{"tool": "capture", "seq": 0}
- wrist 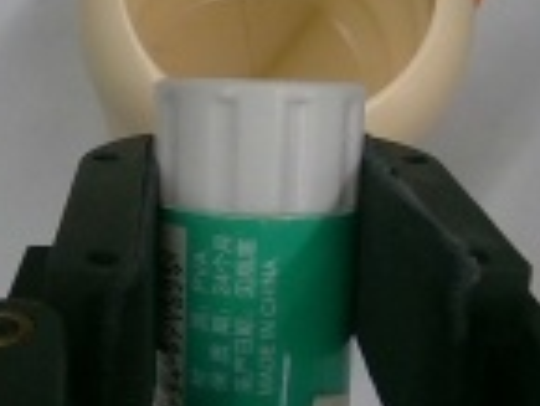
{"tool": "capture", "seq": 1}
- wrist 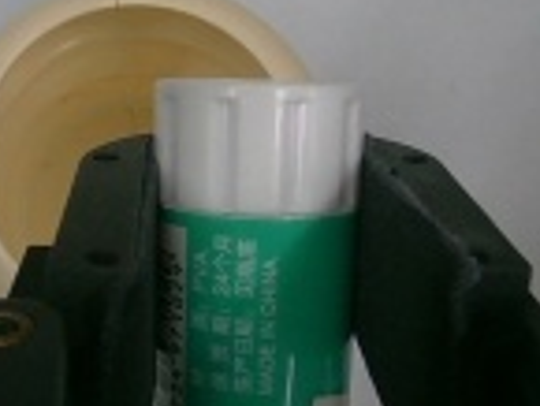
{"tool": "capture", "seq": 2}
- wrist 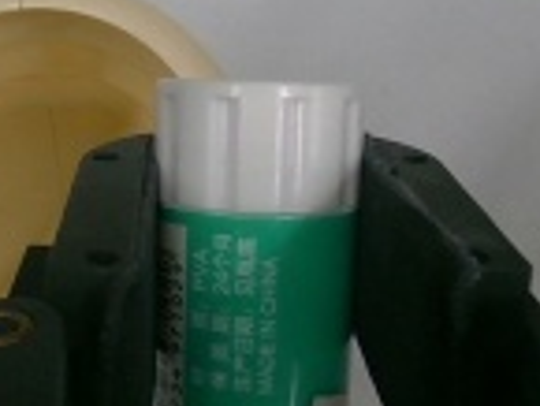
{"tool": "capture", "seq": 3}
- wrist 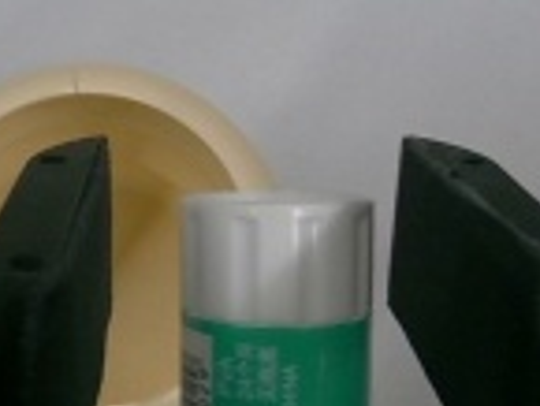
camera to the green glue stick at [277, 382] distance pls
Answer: 93 millimetres
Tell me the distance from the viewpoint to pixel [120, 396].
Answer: 188 millimetres
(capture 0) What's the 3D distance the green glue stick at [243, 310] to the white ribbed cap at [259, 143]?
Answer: 19 millimetres
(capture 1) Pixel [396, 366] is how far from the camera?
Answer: 87 millimetres
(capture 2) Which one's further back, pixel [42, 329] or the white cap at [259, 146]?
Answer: the white cap at [259, 146]
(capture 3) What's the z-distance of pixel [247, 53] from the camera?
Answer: 317 millimetres
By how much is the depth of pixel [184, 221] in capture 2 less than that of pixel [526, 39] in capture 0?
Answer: 210 millimetres
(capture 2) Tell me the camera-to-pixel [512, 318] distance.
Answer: 82 millimetres
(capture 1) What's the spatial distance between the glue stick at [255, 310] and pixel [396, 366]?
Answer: 16 millimetres
